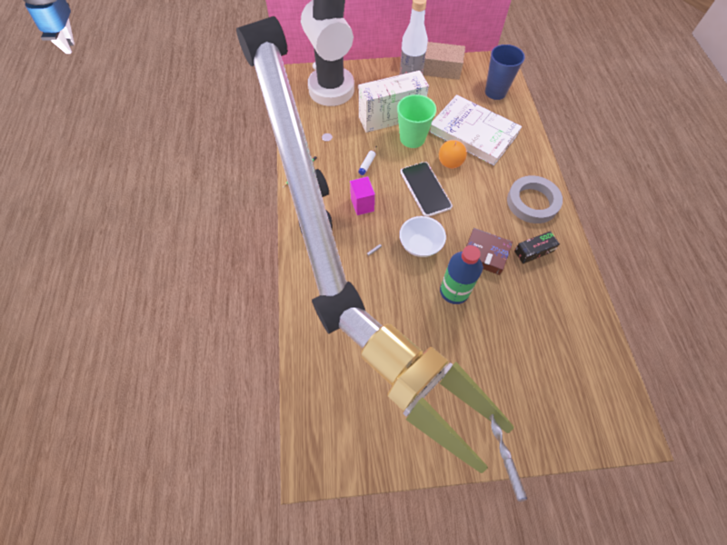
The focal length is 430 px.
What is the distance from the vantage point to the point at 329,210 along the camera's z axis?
0.979m

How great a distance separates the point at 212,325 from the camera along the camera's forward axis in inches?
63.06

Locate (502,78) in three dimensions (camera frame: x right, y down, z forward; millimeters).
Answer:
(343, -480, 1074)

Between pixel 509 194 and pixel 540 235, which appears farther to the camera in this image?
pixel 509 194

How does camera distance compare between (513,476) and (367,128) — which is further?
(367,128)

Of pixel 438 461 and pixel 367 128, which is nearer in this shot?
pixel 438 461

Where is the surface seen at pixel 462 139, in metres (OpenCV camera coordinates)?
(0.236, -0.319, 1.041)

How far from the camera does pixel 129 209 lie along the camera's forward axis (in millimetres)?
1840

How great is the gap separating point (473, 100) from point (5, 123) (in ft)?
7.248

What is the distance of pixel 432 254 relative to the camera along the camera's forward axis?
2.923 feet

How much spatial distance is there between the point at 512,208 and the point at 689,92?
6.286ft

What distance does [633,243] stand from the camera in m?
1.764

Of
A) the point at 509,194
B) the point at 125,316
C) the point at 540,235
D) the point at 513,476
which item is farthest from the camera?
the point at 125,316

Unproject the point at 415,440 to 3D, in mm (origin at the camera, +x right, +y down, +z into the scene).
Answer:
(91, 292, 757)

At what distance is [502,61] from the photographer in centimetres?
110.8

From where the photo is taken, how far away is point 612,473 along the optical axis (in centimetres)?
137.6

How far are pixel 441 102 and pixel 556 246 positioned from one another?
1.629 ft

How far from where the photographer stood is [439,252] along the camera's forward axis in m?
0.930

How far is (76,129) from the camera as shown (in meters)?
2.049

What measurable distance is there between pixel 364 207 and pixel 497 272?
315mm

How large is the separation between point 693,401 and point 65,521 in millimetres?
2055

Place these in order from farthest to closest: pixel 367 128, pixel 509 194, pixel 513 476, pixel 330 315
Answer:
pixel 367 128
pixel 509 194
pixel 330 315
pixel 513 476

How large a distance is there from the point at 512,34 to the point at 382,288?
214.3 centimetres
